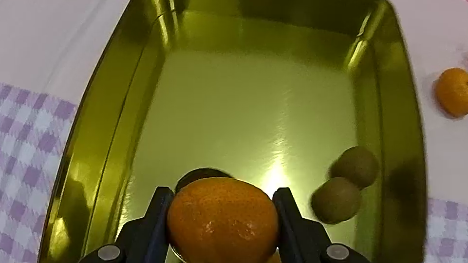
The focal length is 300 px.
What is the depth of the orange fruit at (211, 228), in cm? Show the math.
True size ≈ 3.7 cm
Edges: (167, 228), (278, 228)
Size in pixels = 278 − 167 = 111 px
Distance from the camera = focal length × true size / size in pixels = 300 × 3.7 / 111 = 10.0 cm
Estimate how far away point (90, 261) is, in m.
0.071
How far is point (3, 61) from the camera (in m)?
0.221
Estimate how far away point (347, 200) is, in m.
0.146
